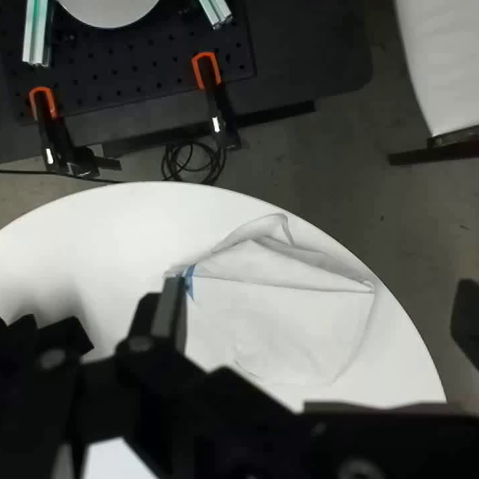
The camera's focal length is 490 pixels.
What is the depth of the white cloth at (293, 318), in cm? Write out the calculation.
Real size ≈ 24.7 cm
Opposite edges: (208, 253), (350, 362)
Size in the image = sqrt((350 - 208)^2 + (362 - 253)^2) = 179 px
Depth = focal length * real size / size in the image = 490 * 24.7 / 179 = 67.6 cm
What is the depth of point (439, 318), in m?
1.463
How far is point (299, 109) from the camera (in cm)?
138.8
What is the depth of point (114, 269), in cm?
76.0
